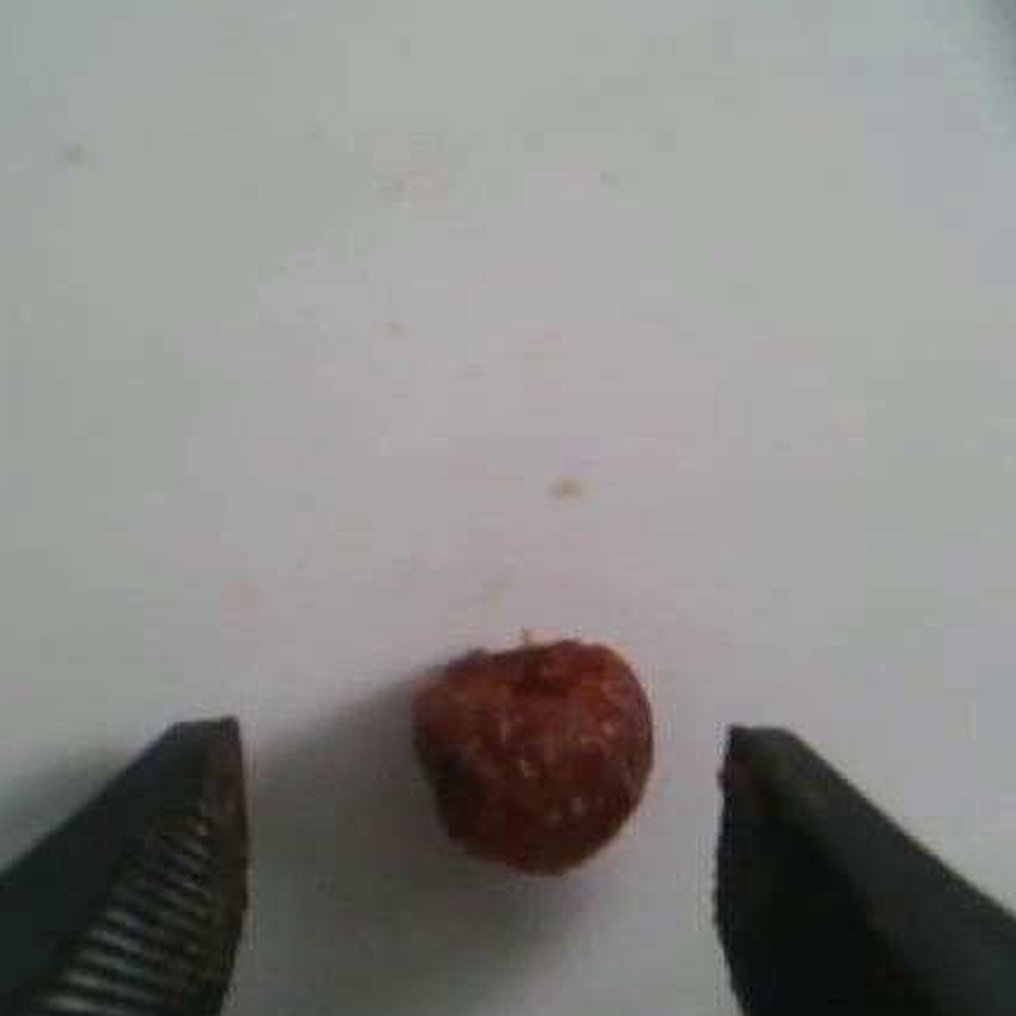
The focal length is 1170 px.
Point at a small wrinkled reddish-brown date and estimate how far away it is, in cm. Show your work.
Position in the image: (537, 734)
Opposite edges: (426, 775), (652, 744)
Apparent span = √((652 - 426)² + (775 - 744)²) = 228 px
Actual span ≈ 2.4 cm
Distance from the camera = focal length × actual span / apparent span = 1170 × 2.4 / 228 = 12.3 cm
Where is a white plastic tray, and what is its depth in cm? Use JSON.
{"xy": [183, 324], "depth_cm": 12.5}
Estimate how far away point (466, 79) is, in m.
0.128
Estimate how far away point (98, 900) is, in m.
0.082
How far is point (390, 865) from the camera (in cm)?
13.3
